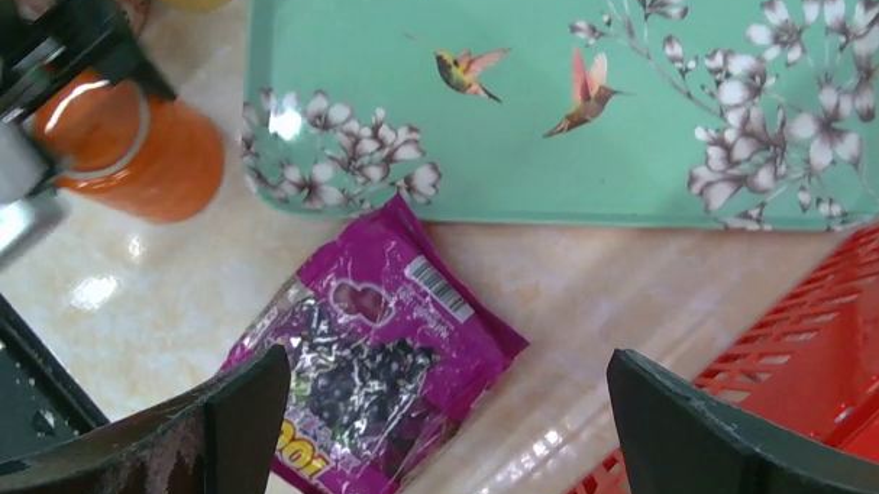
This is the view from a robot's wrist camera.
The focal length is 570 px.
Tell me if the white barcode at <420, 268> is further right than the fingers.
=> No
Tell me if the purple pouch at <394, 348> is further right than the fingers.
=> No
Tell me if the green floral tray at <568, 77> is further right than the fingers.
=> Yes
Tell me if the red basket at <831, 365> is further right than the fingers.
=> Yes
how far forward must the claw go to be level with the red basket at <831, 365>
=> Approximately 0.052 m
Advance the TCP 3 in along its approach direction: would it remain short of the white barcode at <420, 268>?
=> Yes
